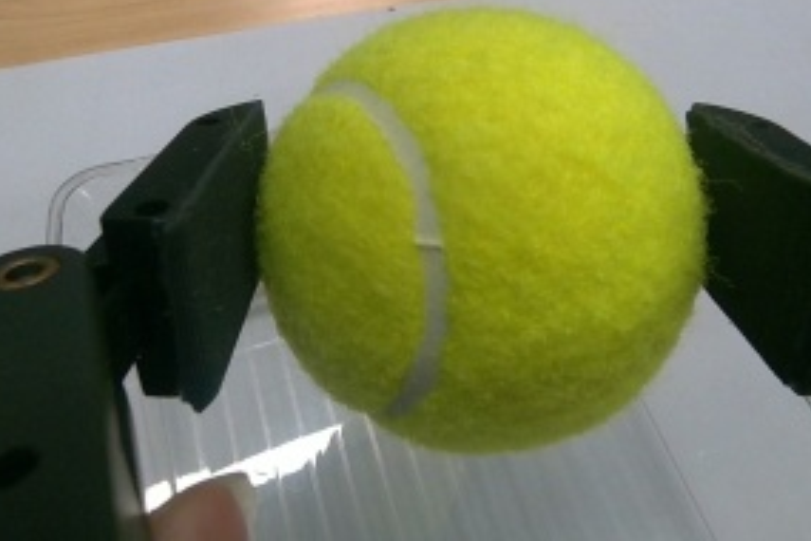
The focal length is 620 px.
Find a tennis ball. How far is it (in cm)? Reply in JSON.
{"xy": [488, 232], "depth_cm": 7.9}
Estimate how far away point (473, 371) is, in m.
0.082
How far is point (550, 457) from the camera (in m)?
0.200
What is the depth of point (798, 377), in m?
0.083
